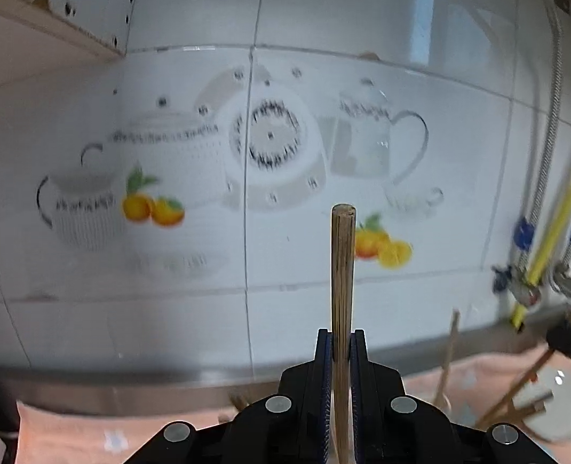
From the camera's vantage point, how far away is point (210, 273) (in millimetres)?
343

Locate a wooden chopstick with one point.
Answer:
[340,278]

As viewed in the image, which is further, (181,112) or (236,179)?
(236,179)

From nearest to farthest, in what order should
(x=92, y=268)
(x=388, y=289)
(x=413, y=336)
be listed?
1. (x=92, y=268)
2. (x=388, y=289)
3. (x=413, y=336)

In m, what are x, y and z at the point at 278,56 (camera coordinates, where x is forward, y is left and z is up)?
(0.282, 0.013, 0.167)

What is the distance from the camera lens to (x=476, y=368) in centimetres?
44.2

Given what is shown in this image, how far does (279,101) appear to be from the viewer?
298mm

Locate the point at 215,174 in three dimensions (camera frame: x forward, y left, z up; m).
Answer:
(0.310, 0.068, 0.056)

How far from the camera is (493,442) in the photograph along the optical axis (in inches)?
2.00

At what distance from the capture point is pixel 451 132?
338mm

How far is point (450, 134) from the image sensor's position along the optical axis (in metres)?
0.339

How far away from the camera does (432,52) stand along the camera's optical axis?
0.988 feet

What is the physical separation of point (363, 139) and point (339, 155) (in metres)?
0.031

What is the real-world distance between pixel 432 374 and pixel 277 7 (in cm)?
51.3

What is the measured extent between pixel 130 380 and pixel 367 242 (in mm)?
340

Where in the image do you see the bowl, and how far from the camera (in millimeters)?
(565, 406), 354 millimeters

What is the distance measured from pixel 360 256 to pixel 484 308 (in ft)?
0.861

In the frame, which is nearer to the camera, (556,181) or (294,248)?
(294,248)

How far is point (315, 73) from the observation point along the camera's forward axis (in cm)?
29.3
